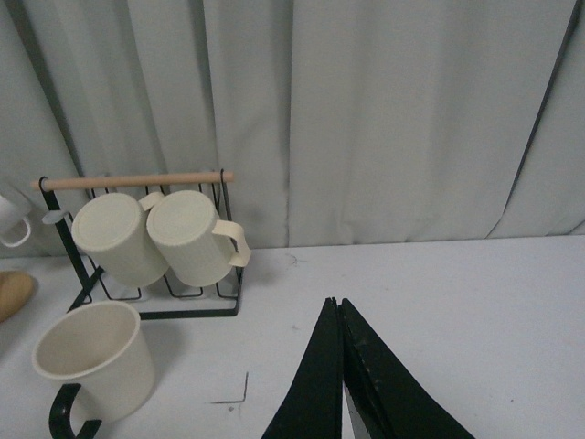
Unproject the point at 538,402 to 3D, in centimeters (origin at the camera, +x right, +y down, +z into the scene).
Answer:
(25.0, 18.2, 36.7)

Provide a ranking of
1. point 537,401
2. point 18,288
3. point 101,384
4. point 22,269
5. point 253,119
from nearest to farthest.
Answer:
point 101,384
point 537,401
point 253,119
point 18,288
point 22,269

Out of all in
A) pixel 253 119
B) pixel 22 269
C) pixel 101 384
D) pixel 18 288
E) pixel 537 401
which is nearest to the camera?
pixel 101 384

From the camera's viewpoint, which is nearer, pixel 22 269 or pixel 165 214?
pixel 165 214

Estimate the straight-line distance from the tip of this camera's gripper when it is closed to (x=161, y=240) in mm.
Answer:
309

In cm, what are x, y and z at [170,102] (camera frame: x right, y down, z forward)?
(-14.8, -14.6, 43.7)

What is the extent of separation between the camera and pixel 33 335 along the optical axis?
0.46 meters

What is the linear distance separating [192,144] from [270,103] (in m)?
0.11

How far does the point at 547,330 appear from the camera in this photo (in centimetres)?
44.6

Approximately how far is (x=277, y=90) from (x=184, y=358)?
34.1cm

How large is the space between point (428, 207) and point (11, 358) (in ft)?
1.92

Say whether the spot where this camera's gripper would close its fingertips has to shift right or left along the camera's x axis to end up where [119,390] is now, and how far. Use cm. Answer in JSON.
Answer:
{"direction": "left", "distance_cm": 16.8}

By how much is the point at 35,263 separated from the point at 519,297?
2.414 feet

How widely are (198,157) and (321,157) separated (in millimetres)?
164

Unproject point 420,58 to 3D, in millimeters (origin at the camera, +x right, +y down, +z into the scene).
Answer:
(151, -196, 427)

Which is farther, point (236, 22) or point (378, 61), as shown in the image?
point (378, 61)

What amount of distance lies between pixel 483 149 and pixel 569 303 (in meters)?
0.24

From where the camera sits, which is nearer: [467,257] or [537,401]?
[537,401]

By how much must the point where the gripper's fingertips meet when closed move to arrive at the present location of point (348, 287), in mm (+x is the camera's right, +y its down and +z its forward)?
(72, 68, 420)

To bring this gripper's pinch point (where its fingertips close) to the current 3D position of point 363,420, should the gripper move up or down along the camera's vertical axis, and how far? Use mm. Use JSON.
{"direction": "down", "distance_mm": 17}

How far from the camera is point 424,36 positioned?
0.41 m

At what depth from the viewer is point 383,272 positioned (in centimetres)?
54.8

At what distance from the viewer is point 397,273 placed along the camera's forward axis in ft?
1.78

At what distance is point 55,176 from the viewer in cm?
49.0

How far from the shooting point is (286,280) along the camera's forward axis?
0.54 metres

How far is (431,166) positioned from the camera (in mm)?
510

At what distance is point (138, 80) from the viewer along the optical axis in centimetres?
43.3
